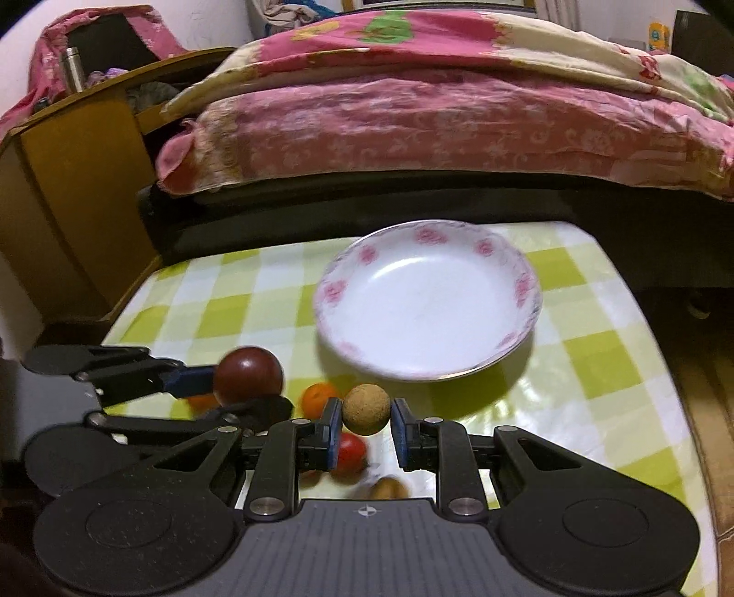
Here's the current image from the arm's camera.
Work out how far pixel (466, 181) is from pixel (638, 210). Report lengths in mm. That's roughly 226 millimetres.
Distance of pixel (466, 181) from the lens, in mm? Its depth is about 329 millimetres.
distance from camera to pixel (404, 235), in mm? Roughly 325 millimetres.
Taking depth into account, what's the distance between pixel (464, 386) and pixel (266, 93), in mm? About 371 millimetres apart.
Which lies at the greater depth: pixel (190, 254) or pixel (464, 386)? Pixel (190, 254) is the more distant one.
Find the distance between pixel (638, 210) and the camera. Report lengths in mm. Pixel (638, 210) sits about 299 millimetres away.
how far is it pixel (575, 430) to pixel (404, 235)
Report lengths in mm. It comes to 233 millimetres.
